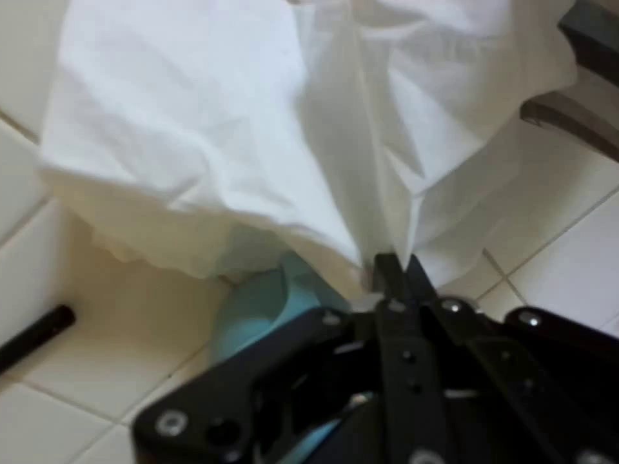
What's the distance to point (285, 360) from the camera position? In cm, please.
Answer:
10.3cm.
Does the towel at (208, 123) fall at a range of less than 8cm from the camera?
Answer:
Nope.
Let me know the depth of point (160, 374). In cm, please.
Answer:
26.4cm.
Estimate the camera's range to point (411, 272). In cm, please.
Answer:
15.0cm.
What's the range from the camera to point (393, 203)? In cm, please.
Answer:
15.2cm.
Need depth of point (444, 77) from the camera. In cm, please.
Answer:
14.6cm.
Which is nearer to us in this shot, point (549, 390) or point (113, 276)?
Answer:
Point (549, 390).
